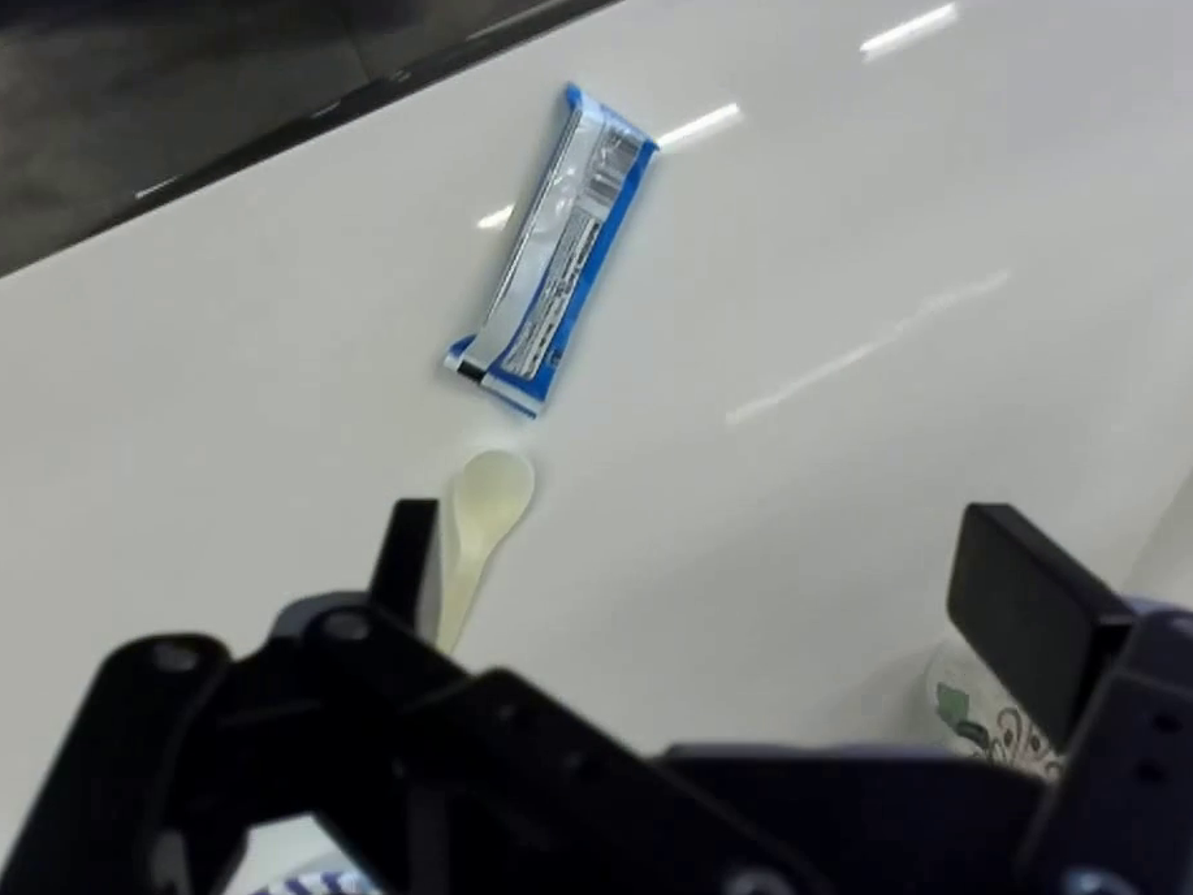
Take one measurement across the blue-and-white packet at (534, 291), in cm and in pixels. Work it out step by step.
Physical span: about 13.1 cm
Edge pixels: (490, 391), (615, 113)
Span in the image = sqrt((615 - 490)^2 + (391 - 113)^2) = 305 px
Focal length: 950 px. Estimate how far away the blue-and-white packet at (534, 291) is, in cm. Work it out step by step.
Depth = focal length * physical span / span in the image = 950 * 13.1 / 305 = 40.8 cm
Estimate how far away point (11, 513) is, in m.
0.397
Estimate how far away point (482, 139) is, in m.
0.409
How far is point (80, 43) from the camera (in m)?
1.061
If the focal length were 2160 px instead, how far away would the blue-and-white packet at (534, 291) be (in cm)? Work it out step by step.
Depth = focal length * physical span / span in the image = 2160 * 13.1 / 305 = 92.8 cm
